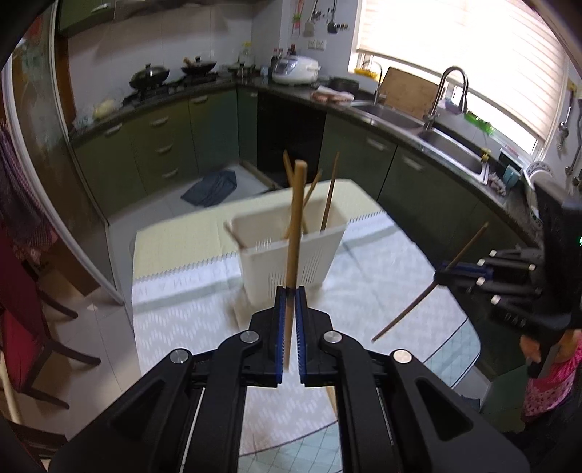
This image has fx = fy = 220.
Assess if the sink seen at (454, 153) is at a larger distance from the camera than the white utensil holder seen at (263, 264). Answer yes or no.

yes

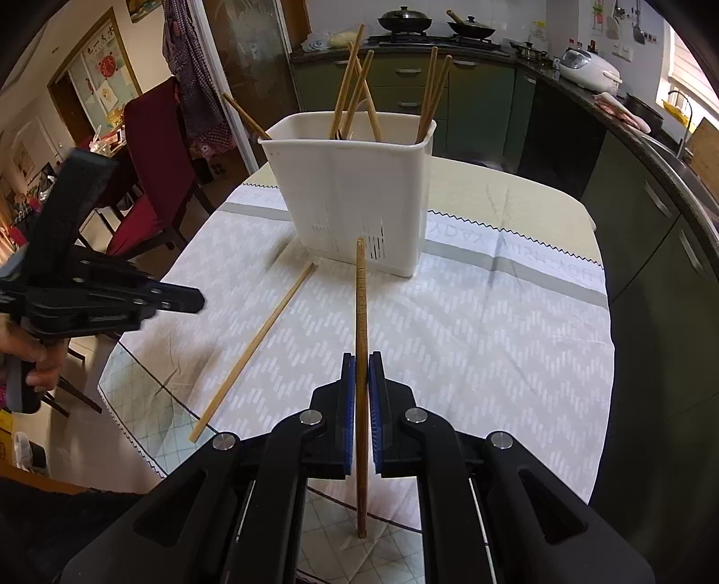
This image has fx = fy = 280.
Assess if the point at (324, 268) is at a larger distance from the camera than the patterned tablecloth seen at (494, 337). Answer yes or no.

yes

